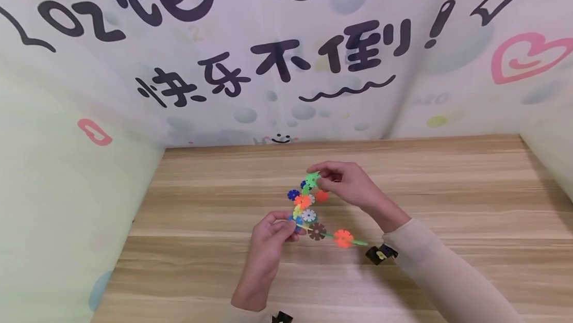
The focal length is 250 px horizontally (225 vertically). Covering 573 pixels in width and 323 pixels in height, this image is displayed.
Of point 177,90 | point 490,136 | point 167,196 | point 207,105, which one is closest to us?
point 177,90

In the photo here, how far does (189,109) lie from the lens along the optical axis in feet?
1.914

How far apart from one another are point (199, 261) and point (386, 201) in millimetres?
410

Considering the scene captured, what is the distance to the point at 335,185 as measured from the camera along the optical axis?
0.446 meters

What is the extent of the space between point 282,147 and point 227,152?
169mm

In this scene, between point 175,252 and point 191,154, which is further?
point 191,154

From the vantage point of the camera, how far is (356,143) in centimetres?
73.0

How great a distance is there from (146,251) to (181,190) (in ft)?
0.588

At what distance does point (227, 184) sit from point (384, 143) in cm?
46.8

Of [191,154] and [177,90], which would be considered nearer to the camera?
[177,90]

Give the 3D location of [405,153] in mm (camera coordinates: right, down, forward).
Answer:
(330, -26, 702)

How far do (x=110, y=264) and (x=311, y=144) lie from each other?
1.961 feet

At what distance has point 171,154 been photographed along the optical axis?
2.476ft

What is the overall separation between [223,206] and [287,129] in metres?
0.285

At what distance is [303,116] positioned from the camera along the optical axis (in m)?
0.625

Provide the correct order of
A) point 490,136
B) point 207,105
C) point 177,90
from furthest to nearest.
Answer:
point 490,136 > point 207,105 > point 177,90

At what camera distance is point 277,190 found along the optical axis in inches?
25.32

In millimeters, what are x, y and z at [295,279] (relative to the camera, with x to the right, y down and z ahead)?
(18, 259, 497)

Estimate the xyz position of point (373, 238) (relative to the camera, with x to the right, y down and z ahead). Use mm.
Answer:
(183, 177, 533)

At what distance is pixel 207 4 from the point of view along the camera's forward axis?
381 millimetres

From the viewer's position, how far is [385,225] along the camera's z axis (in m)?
0.416

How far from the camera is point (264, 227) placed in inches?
17.50

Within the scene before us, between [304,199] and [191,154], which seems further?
[191,154]
